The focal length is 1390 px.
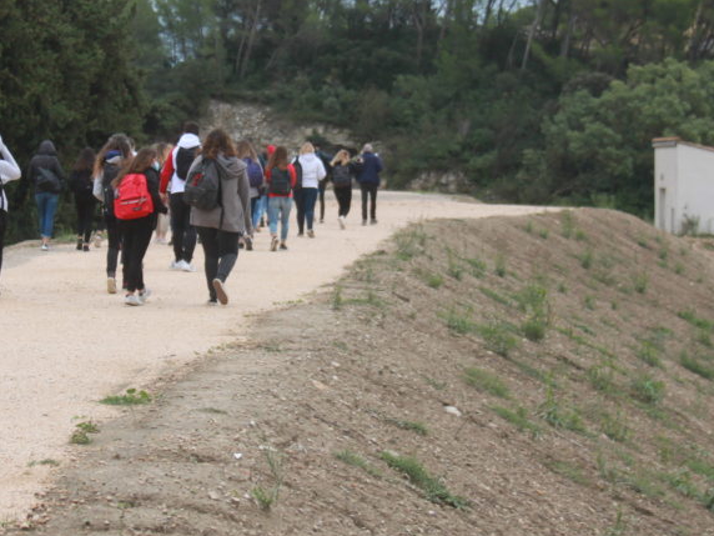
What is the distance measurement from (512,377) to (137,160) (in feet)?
14.8

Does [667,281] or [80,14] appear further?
[80,14]

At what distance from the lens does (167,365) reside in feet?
34.7

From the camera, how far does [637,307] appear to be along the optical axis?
26088mm

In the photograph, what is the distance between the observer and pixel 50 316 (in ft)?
45.1

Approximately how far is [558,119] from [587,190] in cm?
448

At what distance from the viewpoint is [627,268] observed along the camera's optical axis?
100 feet

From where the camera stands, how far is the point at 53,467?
716cm

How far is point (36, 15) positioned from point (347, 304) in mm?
31573

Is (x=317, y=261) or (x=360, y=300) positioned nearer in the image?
(x=360, y=300)

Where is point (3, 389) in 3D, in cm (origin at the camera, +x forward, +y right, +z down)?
(942, -242, 83)

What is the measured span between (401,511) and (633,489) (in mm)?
4012

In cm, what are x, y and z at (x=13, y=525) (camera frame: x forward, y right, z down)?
(604, -150, 113)

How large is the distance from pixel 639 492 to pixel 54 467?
596cm

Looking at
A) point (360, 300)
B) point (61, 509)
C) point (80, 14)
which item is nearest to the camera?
point (61, 509)

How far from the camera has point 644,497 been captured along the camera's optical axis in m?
11.5

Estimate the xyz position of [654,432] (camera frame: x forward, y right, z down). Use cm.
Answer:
(1487, 310, 172)

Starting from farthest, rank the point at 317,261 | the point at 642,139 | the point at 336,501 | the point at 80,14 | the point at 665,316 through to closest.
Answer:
1. the point at 642,139
2. the point at 80,14
3. the point at 665,316
4. the point at 317,261
5. the point at 336,501

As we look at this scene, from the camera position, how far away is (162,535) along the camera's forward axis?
606 cm

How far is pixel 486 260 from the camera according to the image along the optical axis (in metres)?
24.9

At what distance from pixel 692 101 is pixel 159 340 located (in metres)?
61.2

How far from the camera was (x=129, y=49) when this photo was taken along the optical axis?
55394mm
